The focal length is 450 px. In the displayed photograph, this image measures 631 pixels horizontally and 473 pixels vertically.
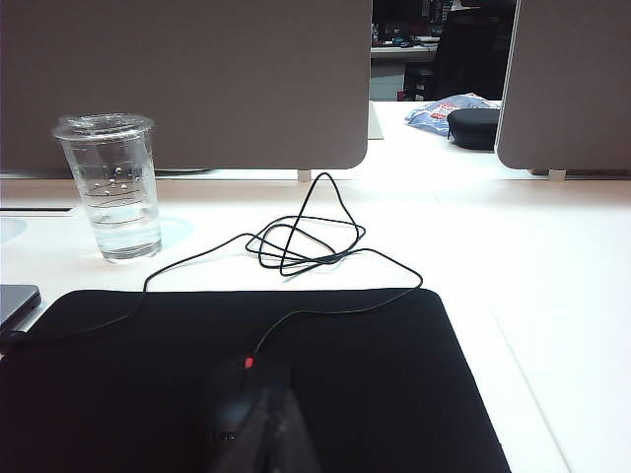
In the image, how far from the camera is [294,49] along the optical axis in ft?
2.115

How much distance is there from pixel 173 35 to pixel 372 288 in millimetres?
473

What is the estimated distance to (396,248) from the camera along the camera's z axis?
51.6 cm

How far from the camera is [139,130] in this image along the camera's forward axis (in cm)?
44.7

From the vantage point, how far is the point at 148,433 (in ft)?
0.937

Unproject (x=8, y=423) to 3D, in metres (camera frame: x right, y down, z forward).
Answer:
(-0.205, 0.123, 0.292)

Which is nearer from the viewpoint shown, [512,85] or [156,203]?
[156,203]

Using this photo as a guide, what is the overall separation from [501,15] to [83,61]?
2.608 metres

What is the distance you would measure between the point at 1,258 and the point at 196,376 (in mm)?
335

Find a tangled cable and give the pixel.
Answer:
[307,237]

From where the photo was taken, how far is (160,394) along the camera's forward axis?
31.4 centimetres

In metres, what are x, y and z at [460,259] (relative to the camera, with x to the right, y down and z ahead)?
(0.153, 0.027, 0.492)

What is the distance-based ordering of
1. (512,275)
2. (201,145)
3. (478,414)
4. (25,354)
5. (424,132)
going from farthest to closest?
(424,132) → (201,145) → (512,275) → (25,354) → (478,414)

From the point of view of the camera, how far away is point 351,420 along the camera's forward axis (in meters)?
0.294

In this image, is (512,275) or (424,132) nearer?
(512,275)

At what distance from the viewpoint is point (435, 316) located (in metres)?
0.393

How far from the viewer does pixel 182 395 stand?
0.313 m

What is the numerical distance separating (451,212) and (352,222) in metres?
0.138
